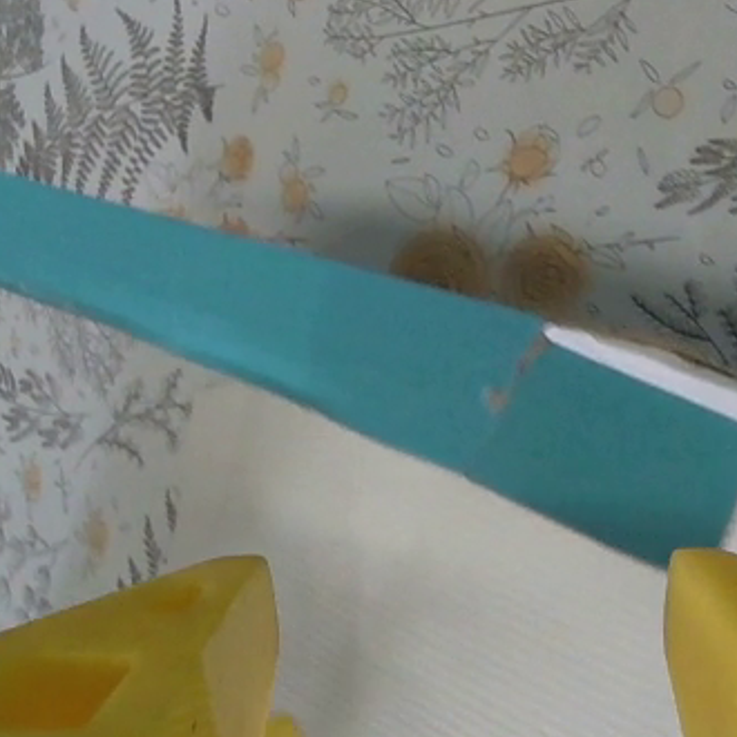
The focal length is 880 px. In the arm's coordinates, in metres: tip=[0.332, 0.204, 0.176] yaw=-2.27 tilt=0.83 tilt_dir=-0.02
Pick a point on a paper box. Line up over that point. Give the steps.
Paper box: pixel (624, 441)
Going straight down, the gripper lands at: (607, 550)
Error right in the picture ≈ 0.003 m
Error up in the picture ≈ 0.015 m
Picture right, in the arm's axes = (cos(yaw), sin(yaw)) = (cos(-2.27), sin(-2.27)) = (-0.644, -0.765)
Picture up, in the arm's axes = (-sin(yaw), cos(yaw)) = (0.765, -0.644)
Move = error right * picture right + error up * picture up = 0.003 * (-0.644, -0.765) + 0.015 * (0.765, -0.644) = (0.010, -0.012) m
Target = tip + move = (0.332, 0.204) + (0.010, -0.012) = (0.342, 0.192) m
Distance to move = sqrt(0.010^2 + (-0.012)^2) = 0.016 m
Lined up already (within 0.02 m)? 0.016 < 0.02, so yes
